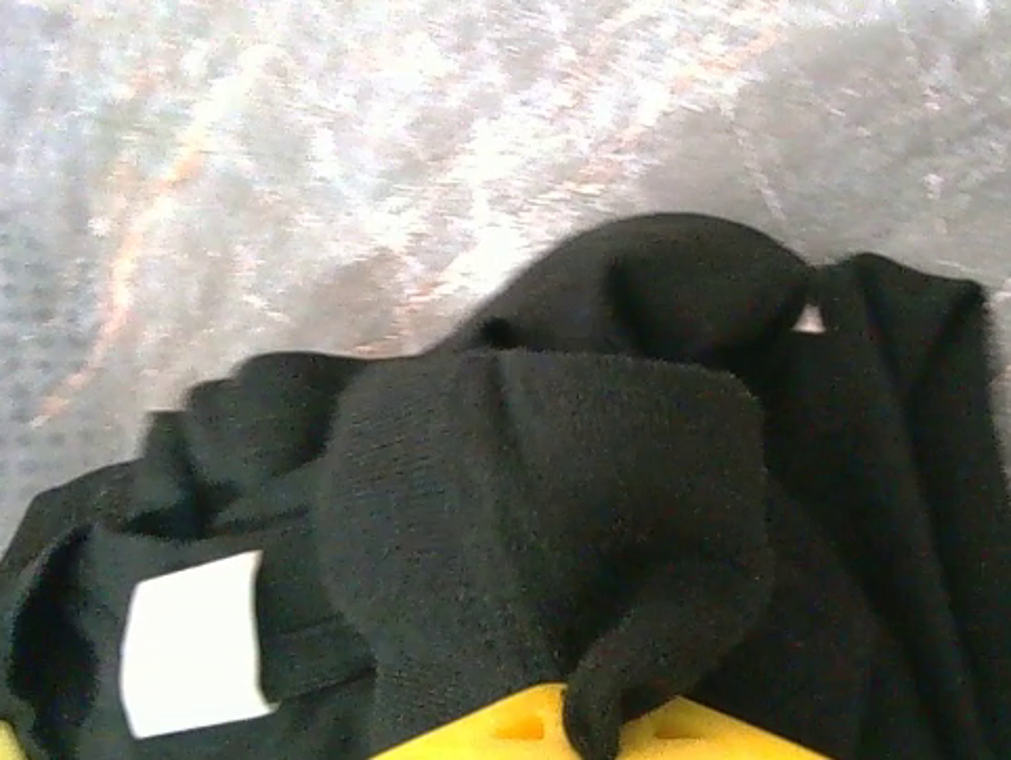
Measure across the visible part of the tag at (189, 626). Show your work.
Physical size ≈ 2.8 cm
Edges: (181, 572), (206, 725)
Size in pixels = √((206 - 181)² + (725 - 572)²) = 155 px
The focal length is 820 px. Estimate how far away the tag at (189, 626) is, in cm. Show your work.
Distance = focal length × physical size / size in pixels = 820 × 2.8 / 155 = 14.8 cm
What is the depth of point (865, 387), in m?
0.12
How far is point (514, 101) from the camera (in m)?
0.17
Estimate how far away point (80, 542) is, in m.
0.18
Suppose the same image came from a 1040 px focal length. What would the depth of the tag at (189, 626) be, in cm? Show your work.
Distance = focal length × physical size / size in pixels = 1040 × 2.8 / 155 = 18.8 cm
